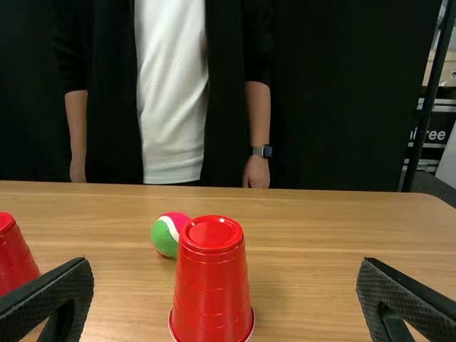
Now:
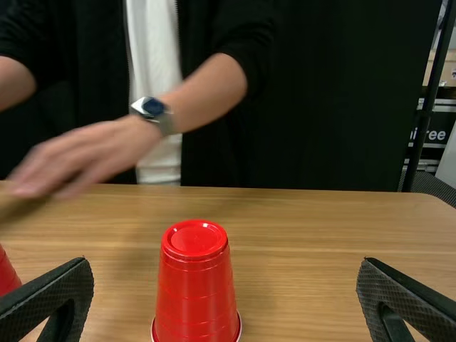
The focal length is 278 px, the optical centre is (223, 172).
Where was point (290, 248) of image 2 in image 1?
[290, 248]
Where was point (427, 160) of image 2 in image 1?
[427, 160]
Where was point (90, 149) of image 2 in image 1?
moved
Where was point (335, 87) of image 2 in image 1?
[335, 87]
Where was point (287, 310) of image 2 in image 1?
[288, 310]
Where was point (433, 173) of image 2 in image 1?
[433, 173]
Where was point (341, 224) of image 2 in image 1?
[341, 224]
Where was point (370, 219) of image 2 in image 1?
[370, 219]
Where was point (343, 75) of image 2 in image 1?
[343, 75]
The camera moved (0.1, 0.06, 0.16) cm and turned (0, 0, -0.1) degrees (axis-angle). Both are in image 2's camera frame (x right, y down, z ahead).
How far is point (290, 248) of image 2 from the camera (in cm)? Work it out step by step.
In image 1: (290, 248)
Lens distortion: small
Without the rotation = (290, 248) rotated by (0, 0, 0.1) degrees = (290, 248)
Disparity in x = 290 - 290 = 0 px, too small to triangulate
Estimated depth ≈ 43.9 cm
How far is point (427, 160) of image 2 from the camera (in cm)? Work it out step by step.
In image 1: (427, 160)
Lens distortion: small
Without the rotation = (427, 160) rotated by (0, 0, 0.1) degrees = (427, 160)
Disparity in x = 427 - 427 = 0 px, too small to triangulate
Estimated depth ≈ 208.6 cm
